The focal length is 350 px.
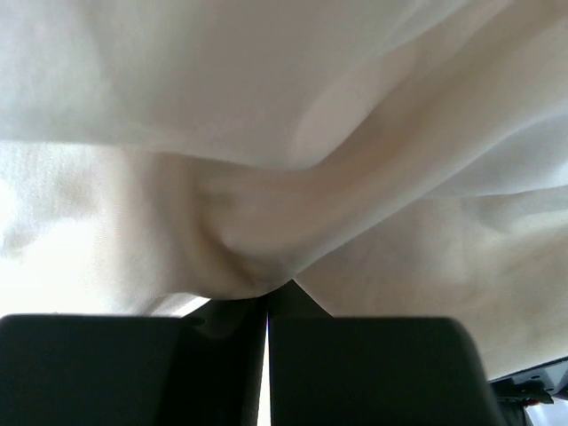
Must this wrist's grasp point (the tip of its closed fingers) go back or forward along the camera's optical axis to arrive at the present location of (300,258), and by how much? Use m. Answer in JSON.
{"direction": "back", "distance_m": 0.042}

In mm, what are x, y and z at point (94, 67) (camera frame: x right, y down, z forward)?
(-45, -35, 81)

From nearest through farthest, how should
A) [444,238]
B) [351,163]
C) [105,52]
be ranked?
[105,52] < [351,163] < [444,238]

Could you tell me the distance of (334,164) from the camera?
10.1cm

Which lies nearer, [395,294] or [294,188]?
[294,188]

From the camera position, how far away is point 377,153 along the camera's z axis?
98 mm

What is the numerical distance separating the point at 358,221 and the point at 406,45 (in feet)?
0.158

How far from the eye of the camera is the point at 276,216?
0.103 metres

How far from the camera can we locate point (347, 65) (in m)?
0.087

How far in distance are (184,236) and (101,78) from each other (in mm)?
46

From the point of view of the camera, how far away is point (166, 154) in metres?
0.096

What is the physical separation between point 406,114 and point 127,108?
0.074m

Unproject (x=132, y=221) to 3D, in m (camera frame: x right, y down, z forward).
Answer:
(-0.044, 0.001, 0.101)

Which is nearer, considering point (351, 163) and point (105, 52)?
point (105, 52)

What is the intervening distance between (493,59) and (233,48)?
2.60 inches

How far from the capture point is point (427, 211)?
11.9 centimetres

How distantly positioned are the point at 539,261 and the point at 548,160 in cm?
5.1

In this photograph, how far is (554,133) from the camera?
98mm

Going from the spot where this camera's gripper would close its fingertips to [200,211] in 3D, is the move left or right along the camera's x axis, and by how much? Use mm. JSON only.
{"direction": "left", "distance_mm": 19}

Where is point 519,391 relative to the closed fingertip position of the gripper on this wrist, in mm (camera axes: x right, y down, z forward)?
(187, 117, 115)

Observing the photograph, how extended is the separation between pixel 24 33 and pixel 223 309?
77 mm

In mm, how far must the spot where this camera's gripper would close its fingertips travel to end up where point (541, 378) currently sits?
253

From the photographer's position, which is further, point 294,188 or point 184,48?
point 294,188

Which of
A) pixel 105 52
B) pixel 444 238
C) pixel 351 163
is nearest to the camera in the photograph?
pixel 105 52

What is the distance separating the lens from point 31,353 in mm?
31

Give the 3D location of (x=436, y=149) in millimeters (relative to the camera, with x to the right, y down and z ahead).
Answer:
(42, -19, 95)

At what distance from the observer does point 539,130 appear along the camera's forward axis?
97mm
